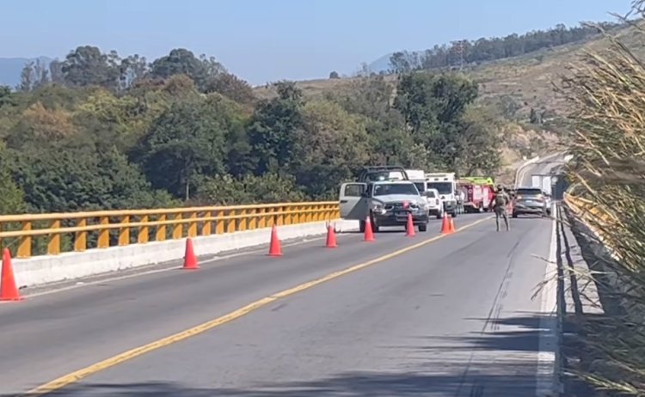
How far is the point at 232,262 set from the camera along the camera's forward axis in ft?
91.0

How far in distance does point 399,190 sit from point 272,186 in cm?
2990

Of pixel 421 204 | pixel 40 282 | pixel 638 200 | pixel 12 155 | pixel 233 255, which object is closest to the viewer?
pixel 638 200

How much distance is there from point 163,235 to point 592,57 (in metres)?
21.7

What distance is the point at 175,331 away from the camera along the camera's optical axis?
14.7 m

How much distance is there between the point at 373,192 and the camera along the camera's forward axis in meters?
44.9

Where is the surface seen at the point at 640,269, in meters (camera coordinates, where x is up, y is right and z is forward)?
(-0.40, 1.79, 6.98)

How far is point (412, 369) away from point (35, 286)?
10482mm

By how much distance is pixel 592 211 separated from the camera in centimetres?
806

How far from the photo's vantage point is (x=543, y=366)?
38.9 feet

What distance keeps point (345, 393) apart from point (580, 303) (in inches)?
84.3

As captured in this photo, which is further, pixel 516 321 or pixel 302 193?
pixel 302 193

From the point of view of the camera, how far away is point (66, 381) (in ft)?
36.1

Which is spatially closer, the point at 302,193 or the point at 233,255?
the point at 233,255

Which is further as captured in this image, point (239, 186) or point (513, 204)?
point (239, 186)

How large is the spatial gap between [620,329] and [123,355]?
6.43 m

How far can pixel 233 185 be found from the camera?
250 feet

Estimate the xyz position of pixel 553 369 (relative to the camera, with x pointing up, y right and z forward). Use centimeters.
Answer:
(-157, 212, 1137)

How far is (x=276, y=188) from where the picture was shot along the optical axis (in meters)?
74.4

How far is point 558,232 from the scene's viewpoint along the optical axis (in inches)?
583

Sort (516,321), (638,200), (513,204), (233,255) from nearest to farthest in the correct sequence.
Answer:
(638,200) → (516,321) → (233,255) → (513,204)

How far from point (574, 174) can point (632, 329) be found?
0.99 metres

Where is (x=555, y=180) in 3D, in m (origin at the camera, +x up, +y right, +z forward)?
(0.14, 1.82, 9.68)
